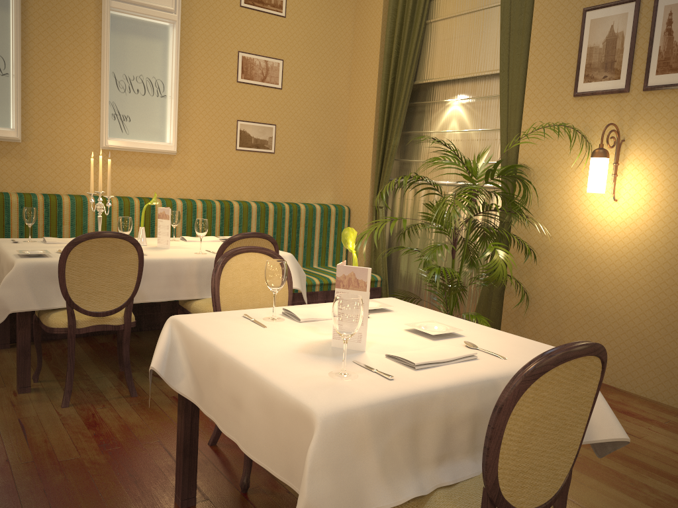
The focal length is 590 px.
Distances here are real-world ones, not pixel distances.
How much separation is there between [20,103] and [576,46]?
426 cm

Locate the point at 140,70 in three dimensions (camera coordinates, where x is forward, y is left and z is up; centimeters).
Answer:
(524, 177, 164)

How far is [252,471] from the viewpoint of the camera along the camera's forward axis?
8.50 feet

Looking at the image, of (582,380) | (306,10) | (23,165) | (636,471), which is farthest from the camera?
(306,10)

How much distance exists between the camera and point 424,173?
19.3 ft

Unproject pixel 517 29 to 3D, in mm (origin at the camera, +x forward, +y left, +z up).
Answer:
(4692, -1426, 1796)

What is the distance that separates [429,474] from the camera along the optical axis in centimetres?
159

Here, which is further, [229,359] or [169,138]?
[169,138]

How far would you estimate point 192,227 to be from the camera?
17.9 ft

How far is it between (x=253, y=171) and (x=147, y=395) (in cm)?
306

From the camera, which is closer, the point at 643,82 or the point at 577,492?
the point at 577,492

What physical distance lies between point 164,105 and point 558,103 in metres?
3.41

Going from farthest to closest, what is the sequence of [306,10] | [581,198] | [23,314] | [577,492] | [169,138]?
[306,10] → [169,138] → [581,198] → [23,314] → [577,492]

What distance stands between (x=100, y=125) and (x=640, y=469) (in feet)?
15.3

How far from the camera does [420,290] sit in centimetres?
589

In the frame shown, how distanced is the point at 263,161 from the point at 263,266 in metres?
3.31

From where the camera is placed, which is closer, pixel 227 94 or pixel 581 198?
pixel 581 198

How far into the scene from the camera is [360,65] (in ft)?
20.7

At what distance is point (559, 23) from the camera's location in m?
4.37

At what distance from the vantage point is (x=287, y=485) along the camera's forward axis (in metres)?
2.49

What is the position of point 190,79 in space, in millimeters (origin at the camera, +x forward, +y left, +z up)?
(5436, 1376, 1615)

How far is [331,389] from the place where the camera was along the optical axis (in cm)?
153

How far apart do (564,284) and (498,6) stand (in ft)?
7.93
